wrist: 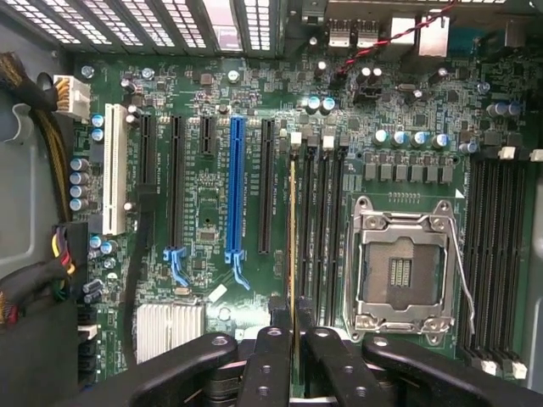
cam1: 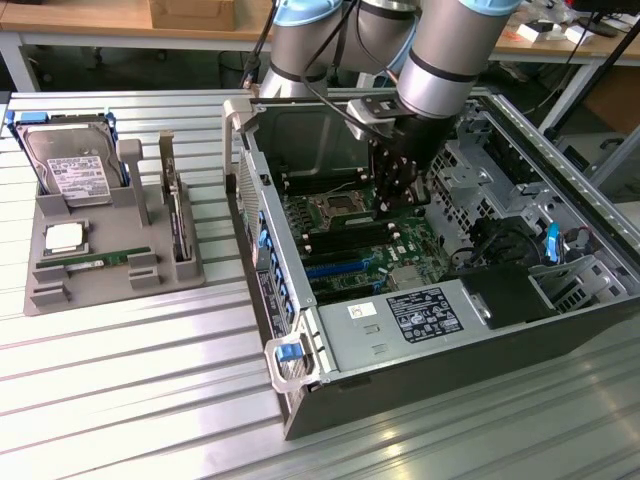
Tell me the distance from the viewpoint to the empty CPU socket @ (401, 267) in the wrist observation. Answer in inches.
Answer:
Its depth is about 9.1 inches.
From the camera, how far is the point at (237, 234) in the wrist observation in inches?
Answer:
Close to 8.8 inches.
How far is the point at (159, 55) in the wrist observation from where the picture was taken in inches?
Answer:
Around 8.9 inches.
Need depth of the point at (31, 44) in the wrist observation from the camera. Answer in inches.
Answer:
Its depth is about 7.7 inches.
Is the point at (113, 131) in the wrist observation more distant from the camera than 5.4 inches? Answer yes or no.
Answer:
Yes
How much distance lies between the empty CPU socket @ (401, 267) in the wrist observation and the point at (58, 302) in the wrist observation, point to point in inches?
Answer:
approx 8.7 inches
